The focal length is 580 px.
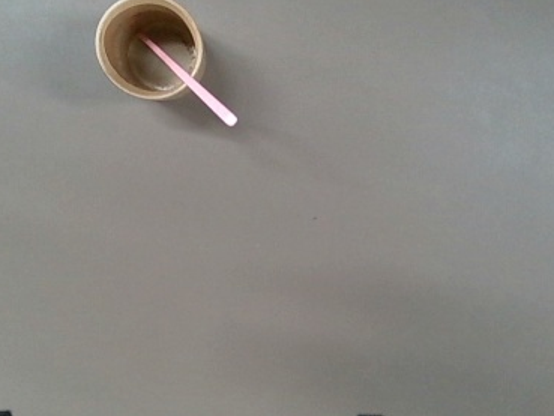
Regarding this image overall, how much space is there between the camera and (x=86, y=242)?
593mm

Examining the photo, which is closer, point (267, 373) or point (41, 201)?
point (41, 201)

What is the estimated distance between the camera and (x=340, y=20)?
1.880 ft

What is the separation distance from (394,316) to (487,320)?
0.101 meters

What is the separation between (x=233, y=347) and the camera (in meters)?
0.625

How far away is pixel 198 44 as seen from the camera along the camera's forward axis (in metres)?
0.459

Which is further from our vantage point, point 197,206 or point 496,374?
point 496,374

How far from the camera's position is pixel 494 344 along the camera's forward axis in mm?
646

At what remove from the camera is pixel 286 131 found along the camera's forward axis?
58.8cm

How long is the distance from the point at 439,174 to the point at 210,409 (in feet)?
1.152

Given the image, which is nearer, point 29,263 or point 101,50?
point 101,50

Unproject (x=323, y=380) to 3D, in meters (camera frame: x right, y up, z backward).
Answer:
(0.050, -0.189, -0.640)

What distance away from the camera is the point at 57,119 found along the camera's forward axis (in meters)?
0.569

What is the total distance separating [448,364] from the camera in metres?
0.647

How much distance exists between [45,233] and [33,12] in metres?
0.221

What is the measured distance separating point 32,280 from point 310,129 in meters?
0.330

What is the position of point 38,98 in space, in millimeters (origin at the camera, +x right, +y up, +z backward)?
(-239, 110, -564)

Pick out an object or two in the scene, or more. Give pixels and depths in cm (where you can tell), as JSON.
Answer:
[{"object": "brown cup", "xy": [147, 47]}, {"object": "chopstick", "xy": [195, 89], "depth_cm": 42.2}]
